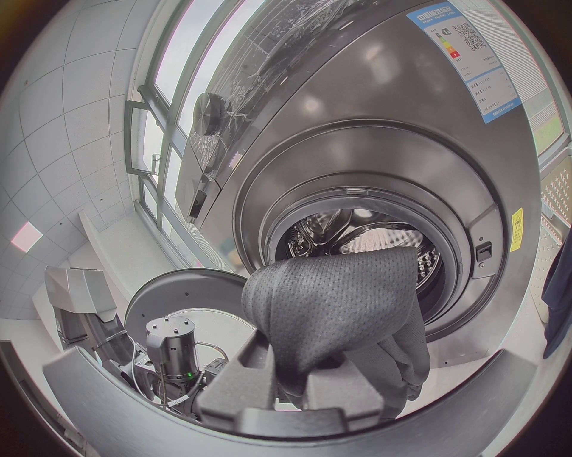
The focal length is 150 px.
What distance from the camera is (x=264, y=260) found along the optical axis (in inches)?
11.99

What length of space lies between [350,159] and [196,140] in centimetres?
23.7

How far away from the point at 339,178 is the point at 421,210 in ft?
0.31

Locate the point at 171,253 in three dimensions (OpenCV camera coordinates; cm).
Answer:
(-271.2, 59.1, 310.0)

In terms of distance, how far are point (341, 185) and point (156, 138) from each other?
2.52 m

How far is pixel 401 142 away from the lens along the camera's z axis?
105 mm

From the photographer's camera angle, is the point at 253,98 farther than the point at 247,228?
No

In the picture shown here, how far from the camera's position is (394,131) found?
0.337 ft

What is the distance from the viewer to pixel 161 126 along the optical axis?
120.3 centimetres

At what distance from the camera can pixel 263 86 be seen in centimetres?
12.1

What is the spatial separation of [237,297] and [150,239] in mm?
4062

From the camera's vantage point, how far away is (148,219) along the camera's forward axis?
2985 millimetres

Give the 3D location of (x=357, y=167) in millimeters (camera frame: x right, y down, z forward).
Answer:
(72, -61, 142)

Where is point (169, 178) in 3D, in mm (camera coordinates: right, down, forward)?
(-1691, -718, 1840)

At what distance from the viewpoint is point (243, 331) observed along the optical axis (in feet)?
0.98

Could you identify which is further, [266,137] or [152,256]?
[152,256]

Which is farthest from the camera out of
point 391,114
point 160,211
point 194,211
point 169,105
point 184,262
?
point 184,262

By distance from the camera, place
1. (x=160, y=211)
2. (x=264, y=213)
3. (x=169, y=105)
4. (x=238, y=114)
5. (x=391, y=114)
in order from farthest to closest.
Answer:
(x=160, y=211) → (x=169, y=105) → (x=264, y=213) → (x=238, y=114) → (x=391, y=114)

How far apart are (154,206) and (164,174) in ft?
4.93

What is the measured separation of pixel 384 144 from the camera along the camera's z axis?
4.51 inches

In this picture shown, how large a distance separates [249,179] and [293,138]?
0.288 feet

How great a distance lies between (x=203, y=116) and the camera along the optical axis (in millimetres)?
163

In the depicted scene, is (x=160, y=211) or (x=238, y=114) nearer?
(x=238, y=114)
